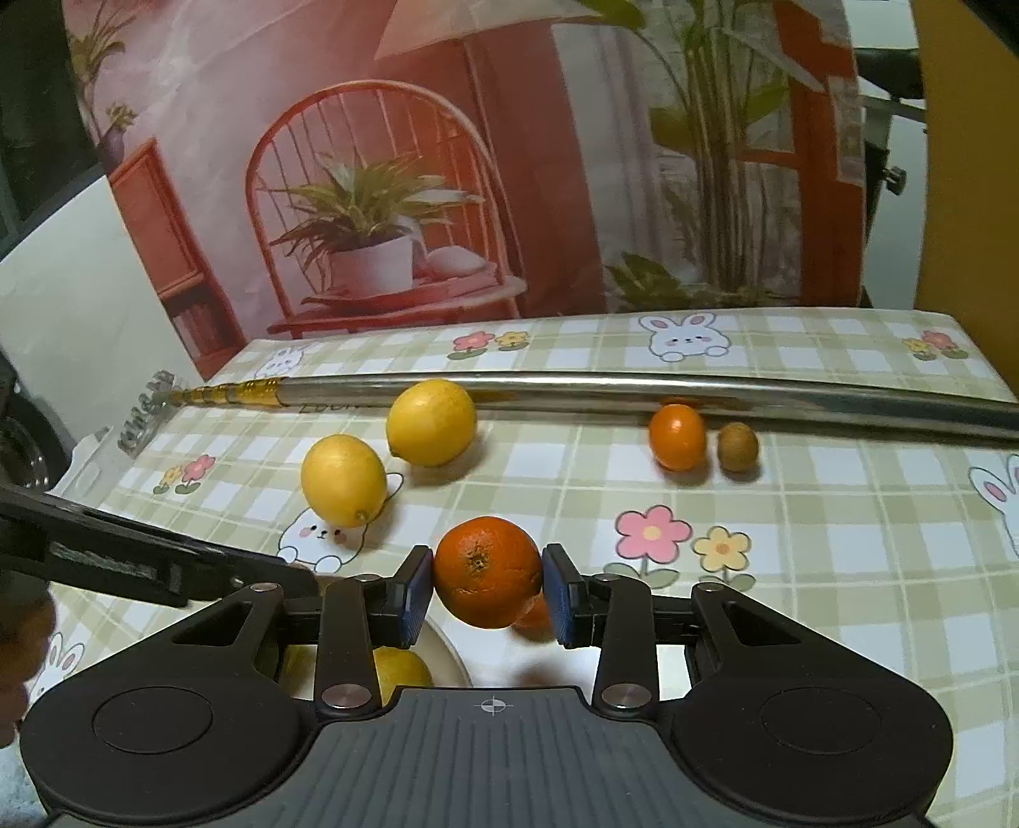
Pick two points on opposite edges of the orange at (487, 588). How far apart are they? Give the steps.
True size ≈ 3.3 cm
Edges: (487, 516), (487, 628)
Size in the image = 628 - 516 = 112 px
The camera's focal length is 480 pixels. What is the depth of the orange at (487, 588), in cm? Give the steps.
Distance = focal length * true size / size in the image = 480 * 3.3 / 112 = 14.1 cm
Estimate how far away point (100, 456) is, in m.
0.950
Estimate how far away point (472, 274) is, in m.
0.661
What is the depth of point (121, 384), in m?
1.131
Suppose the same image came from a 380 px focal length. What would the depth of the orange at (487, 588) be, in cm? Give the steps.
Distance = focal length * true size / size in the image = 380 * 3.3 / 112 = 11.2 cm
